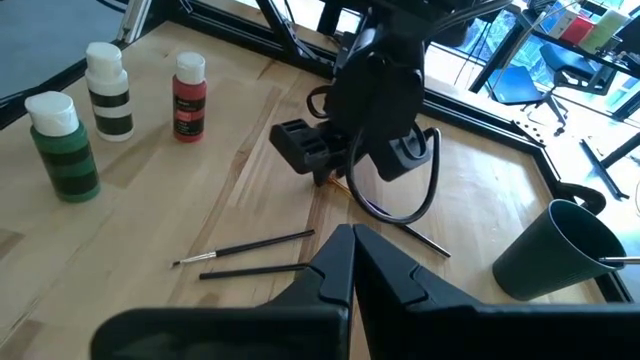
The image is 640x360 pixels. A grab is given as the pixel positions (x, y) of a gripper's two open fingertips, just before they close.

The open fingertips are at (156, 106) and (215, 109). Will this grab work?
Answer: No

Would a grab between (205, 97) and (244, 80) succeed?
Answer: No

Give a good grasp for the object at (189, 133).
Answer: [[161, 83], [216, 89]]

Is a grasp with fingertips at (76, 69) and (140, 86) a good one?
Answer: Yes

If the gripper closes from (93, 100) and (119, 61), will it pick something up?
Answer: Yes

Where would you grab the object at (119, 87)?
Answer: [[71, 80], [139, 79]]

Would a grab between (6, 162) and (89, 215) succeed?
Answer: No

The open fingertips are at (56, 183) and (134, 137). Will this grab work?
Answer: No

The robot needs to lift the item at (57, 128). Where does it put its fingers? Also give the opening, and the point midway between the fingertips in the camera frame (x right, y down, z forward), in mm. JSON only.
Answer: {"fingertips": [[13, 143], [102, 129]], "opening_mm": 55, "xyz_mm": [-206, -34, 249]}

